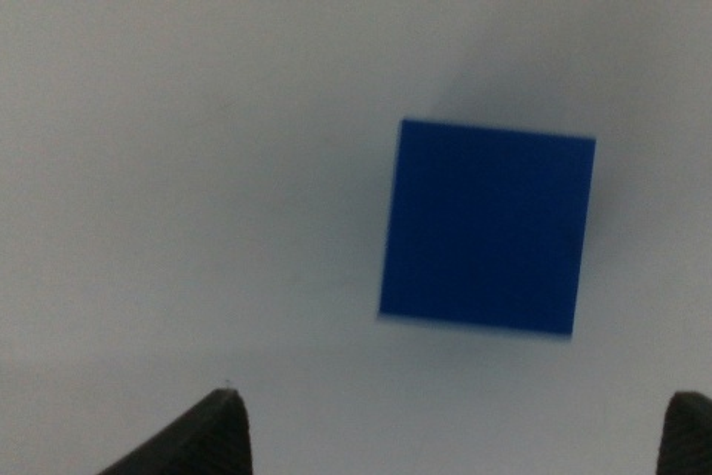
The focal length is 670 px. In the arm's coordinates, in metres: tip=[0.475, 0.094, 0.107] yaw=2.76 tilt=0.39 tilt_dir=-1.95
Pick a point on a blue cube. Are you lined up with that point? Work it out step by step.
Blue cube: at (487, 227)
Spot straight below the gripper: (434, 380)
Gap right in the image ≈ 0.013 m
Gap up in the image ≈ 0.044 m
Image right, in the arm's axes = (cos(yaw), sin(yaw)) = (cos(2.76), sin(2.76)) = (-0.928, 0.372)
Image up, in the arm's axes = (-sin(yaw), cos(yaw)) = (-0.372, -0.928)
Move = gap right * image right + gap up * image up = 0.013 * (-0.928, 0.372) + 0.044 * (-0.372, -0.928) = (-0.028, -0.036) m
Target = tip + move = (0.475, 0.094) + (-0.028, -0.036) = (0.447, 0.058) m
Distance to move = sqrt((-0.028)^2 + (-0.036)^2) = 0.046 m
Lined up (within 0.02 m)? 0.046 >= 0.02, so no
